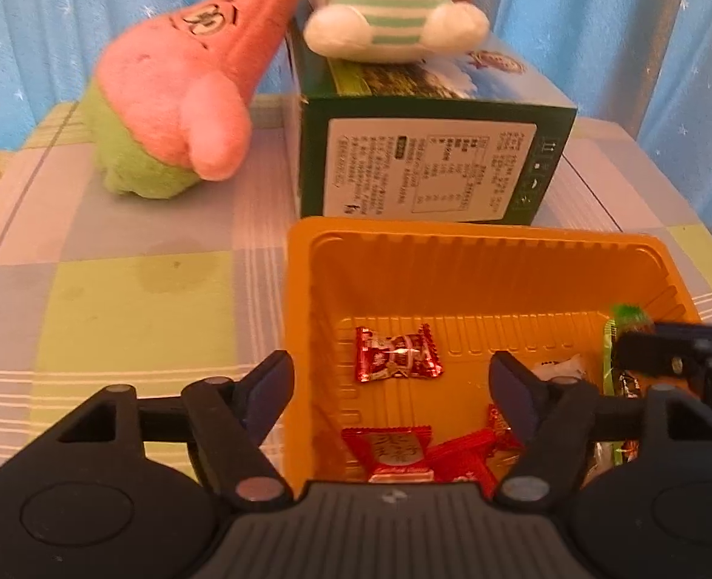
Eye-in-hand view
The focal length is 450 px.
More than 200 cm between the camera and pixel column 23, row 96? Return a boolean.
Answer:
false
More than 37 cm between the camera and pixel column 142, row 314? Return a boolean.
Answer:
false
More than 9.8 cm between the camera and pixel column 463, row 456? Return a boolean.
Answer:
true
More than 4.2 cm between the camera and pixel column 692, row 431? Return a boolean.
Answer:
true
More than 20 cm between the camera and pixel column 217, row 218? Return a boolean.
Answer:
true
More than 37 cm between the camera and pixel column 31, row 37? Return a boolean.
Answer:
true
